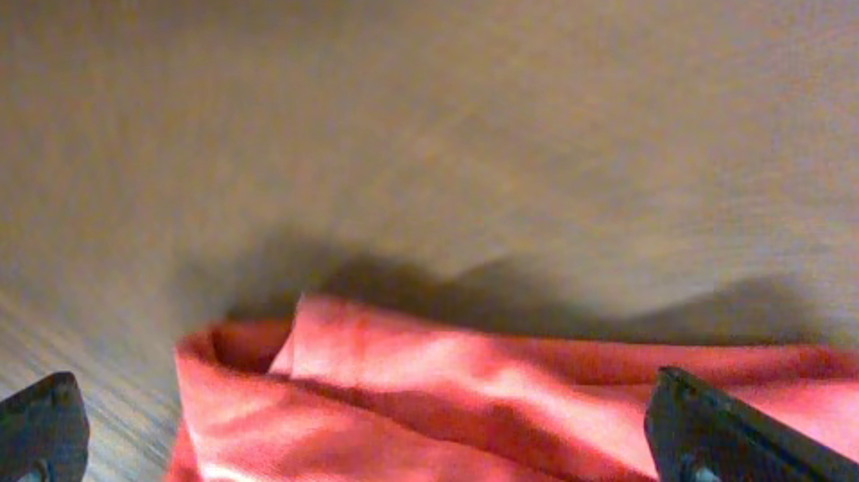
What is the remaining forward travel for the fingers to reach the cloth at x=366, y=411? I need it in millimeters. Digits only.
Answer:
53
Along the gripper's own up/down axis, how far is the cloth from the gripper's pointing line? I need it in millimeters. Digits only. Count up as positive.
Answer:
-58
